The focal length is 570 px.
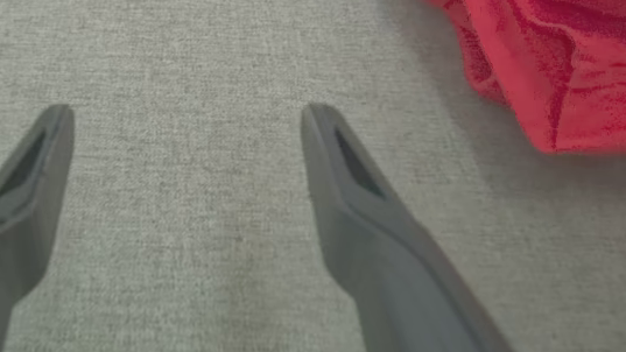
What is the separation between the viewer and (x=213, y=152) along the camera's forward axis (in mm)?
183

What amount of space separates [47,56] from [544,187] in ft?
0.579

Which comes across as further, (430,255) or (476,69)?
(476,69)

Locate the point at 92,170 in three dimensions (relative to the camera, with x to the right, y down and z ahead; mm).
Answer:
(-69, -1, 169)

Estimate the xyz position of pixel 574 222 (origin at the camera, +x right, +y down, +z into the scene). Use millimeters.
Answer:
(80, 13, 200)

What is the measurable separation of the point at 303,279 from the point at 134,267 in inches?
1.90

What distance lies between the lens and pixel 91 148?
0.568 feet

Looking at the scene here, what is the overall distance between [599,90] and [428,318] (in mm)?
128

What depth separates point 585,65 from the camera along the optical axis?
171 mm

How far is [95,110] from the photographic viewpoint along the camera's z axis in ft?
0.593

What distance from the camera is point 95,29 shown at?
0.660ft

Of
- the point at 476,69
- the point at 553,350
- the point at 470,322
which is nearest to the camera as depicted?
the point at 470,322

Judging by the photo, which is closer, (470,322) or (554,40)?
(470,322)

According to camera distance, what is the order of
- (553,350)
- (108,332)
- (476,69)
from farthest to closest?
(476,69), (553,350), (108,332)

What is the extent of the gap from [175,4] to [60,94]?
0.064 metres

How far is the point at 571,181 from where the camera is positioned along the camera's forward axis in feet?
0.684

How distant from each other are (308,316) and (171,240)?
4.3 centimetres

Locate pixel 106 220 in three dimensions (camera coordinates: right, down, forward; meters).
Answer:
(-0.061, 0.014, 0.162)

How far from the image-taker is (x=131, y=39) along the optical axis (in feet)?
0.662

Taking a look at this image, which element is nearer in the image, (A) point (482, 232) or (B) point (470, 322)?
(B) point (470, 322)

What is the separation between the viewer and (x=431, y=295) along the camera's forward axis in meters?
0.077

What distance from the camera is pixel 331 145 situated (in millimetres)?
101

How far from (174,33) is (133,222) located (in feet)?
0.267
